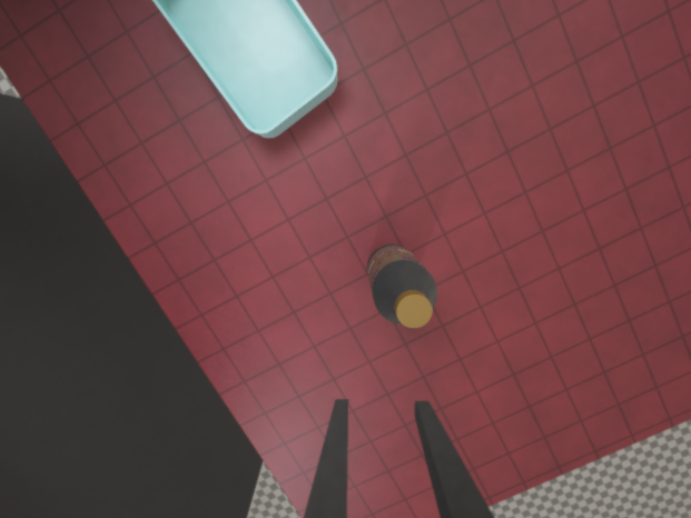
Seen from the camera, the bottle located at (x=401, y=286) lies at a depth of thirty-four centimetres.
Measured from the camera, the tray located at (x=255, y=52) is forty-three centimetres away.
Pixel (x=0, y=312) has a depth from the camera of fifty-three centimetres.
Pixel (x=486, y=361) is more remote from the camera than pixel (x=490, y=8) by nine centimetres.
The camera depth at pixel (x=363, y=179) is forty-six centimetres.
Measured from the camera, pixel (x=391, y=46) is forty-three centimetres away.
